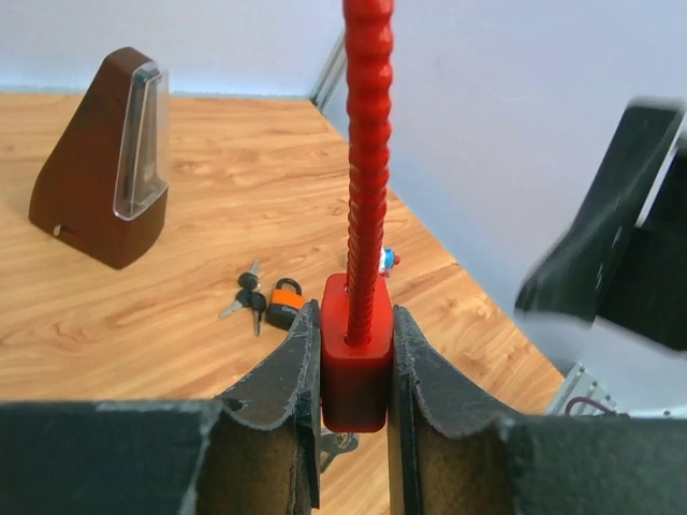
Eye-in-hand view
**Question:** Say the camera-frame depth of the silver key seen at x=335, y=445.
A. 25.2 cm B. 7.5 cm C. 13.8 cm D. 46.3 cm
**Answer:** D.

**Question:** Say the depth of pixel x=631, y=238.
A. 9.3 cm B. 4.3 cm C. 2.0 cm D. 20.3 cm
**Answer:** D.

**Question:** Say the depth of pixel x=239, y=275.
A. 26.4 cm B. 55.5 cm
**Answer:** B.

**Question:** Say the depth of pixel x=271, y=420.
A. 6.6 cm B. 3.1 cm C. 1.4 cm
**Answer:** A.

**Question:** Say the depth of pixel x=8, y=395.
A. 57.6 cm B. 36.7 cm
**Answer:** B.

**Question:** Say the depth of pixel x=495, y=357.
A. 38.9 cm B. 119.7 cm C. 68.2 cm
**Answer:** C.

